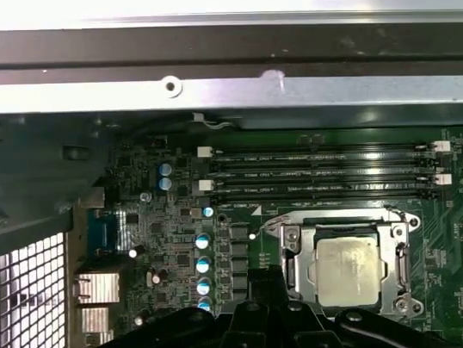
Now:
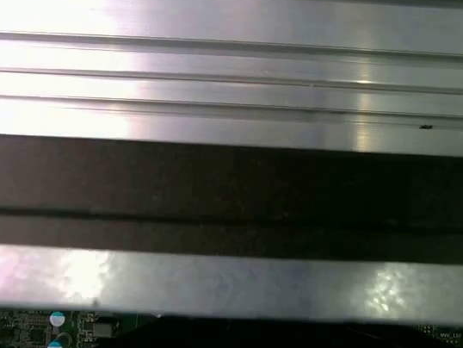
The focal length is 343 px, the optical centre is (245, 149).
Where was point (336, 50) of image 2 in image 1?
[397, 13]
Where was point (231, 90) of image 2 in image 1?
hidden
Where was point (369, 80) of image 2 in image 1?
hidden
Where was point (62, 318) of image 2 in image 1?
[206, 242]
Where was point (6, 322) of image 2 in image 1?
[156, 251]
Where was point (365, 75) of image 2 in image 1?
hidden
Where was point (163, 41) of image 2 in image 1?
[250, 15]
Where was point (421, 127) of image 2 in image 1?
out of view
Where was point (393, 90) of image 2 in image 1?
hidden
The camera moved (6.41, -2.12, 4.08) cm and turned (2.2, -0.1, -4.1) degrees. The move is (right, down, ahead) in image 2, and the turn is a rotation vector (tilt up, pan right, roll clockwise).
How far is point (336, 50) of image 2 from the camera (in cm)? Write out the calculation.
Same point in image 1: (397, 13)
Lens distortion: small
Without the rotation = (397, 13) rotated by (-2.2, 0.1, 4.1) degrees = (404, 39)
Disparity in x = 404 - 336 = 68 px
Pixels from centre = 404 - 245 = 159 px
Depth = (focal length · move right - pixels from centre · move ahead) / disparity = (343 · 6.41 - 159 · 4.08) / 68 = (2198.63 - 648.72) / 68 = 1549.91 / 68 = 22.8 cm
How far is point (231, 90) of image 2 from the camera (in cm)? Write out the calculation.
Same point in image 1: hidden, so can't triangulate
Estimated depth ≈ 22.3 cm
